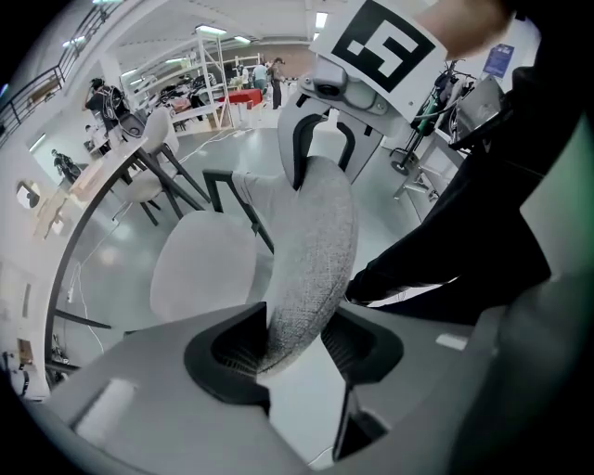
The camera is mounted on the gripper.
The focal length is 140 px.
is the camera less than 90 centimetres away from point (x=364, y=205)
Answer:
no
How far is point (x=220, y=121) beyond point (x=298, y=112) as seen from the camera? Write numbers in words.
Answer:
one hundred seventy-eight centimetres
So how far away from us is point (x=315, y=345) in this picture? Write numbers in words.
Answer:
sixty-five centimetres
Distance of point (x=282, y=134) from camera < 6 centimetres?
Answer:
no
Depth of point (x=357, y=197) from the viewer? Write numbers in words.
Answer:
one hundred nineteen centimetres
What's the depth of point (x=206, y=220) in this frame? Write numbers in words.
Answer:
fifty-two centimetres
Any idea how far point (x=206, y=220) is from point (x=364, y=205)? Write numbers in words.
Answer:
one hundred nineteen centimetres
